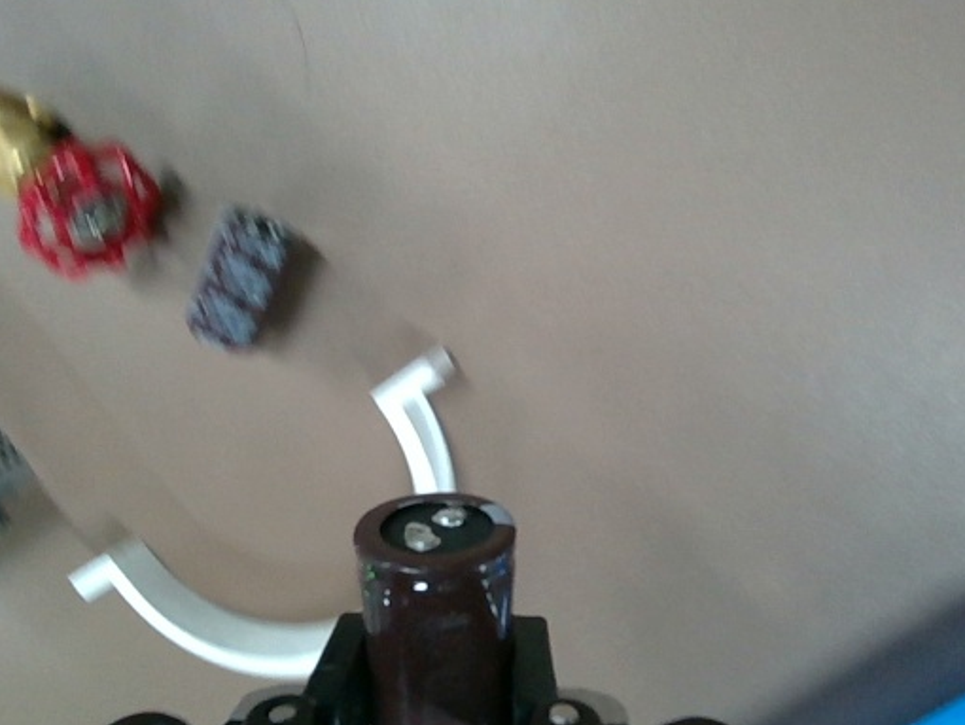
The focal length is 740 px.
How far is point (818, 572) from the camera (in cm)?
28.5
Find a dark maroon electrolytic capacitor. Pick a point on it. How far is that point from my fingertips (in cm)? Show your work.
Where the fingertips would meet: pixel (440, 683), depth ≈ 16.4 cm
Dark maroon electrolytic capacitor: pixel (436, 553), depth ≈ 12.8 cm
Ahead = object depth - fingertip depth = 12.8 - 16.4 = -3.6 cm
Right of the fingertips ≈ 0.2 cm
Down from the fingertips ≈ -3.7 cm
Straight-line distance = √(ahead² + right² + down²) = √((-3.6)² + 0.2² + (-3.7)²) = 5.2 cm
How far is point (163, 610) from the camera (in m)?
0.320
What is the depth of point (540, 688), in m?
0.129
